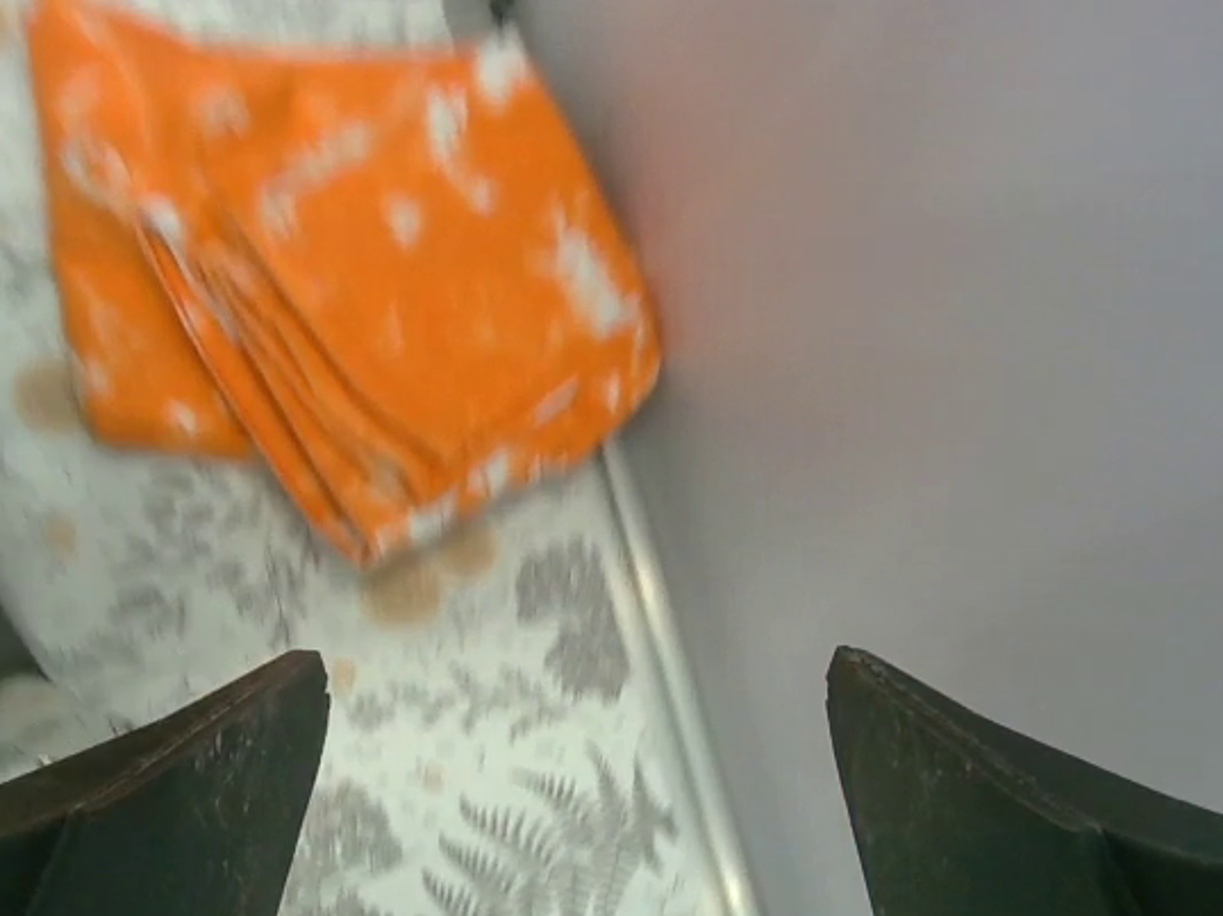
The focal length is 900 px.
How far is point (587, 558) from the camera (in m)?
0.494
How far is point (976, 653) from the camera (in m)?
0.334
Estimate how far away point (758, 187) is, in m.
0.393
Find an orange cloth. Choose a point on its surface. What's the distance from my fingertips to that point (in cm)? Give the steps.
Where the fingertips would meet: at (576, 670), depth ~ 14.9 cm
Orange cloth: at (348, 267), depth ~ 41.2 cm
Forward = object depth - fingertip depth = 41.2 - 14.9 = 26.3 cm
Right of the fingertips ~ -10.8 cm
Down from the fingertips ~ -15.2 cm
Straight-line distance = sqrt(forward**2 + right**2 + down**2) = sqrt(26.3**2 + (-10.8)**2 + (-15.2)**2) = 32.2 cm
